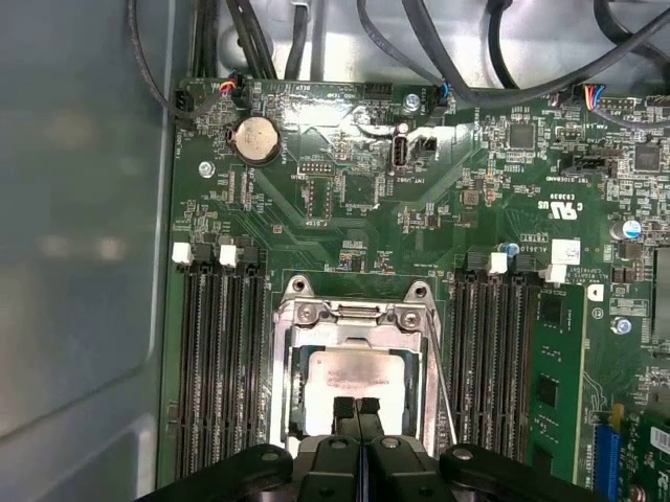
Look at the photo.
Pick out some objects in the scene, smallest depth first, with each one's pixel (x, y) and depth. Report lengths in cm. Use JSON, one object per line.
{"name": "silver screw", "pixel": [462, 454], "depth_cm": 10.7}
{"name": "silver screw", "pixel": [389, 442], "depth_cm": 11.6}
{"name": "black cable", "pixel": [418, 15], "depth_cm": 14.0}
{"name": "black cable", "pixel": [210, 100], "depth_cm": 17.8}
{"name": "blue connector", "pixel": [607, 447], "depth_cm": 18.2}
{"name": "silver screw", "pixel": [409, 319], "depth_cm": 18.6}
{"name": "silver screw", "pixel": [308, 314], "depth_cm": 18.6}
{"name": "silver screw", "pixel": [621, 325], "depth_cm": 18.7}
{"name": "black RAM slot", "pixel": [492, 321], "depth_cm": 18.7}
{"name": "green motherboard", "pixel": [534, 231], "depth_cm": 19.1}
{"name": "silver screw", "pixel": [411, 103], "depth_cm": 19.1}
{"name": "silver screw", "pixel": [205, 169], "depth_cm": 19.3}
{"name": "black cable", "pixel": [500, 74], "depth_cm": 19.7}
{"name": "black cable", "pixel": [251, 22], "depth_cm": 20.3}
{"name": "black cable", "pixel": [245, 40], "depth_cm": 20.4}
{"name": "black cable", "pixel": [293, 63], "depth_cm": 20.7}

